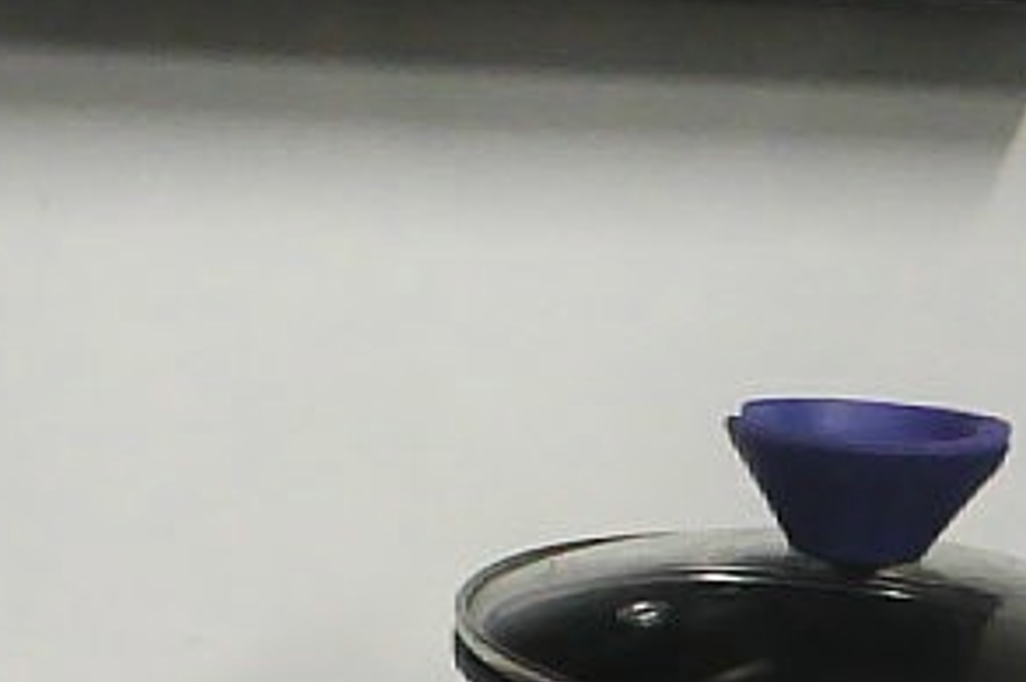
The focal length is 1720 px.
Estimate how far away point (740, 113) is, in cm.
61.4
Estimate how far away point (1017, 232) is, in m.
0.651
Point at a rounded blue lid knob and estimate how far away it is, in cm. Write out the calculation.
Location: (863, 480)
Endpoints: (758, 484), (982, 484)
Span in the image = 982 - 758 = 224 px
Real span: about 4.3 cm
Depth = focal length * real span / span in the image = 1720 * 4.3 / 224 = 33.0 cm
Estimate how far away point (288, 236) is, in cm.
58.3
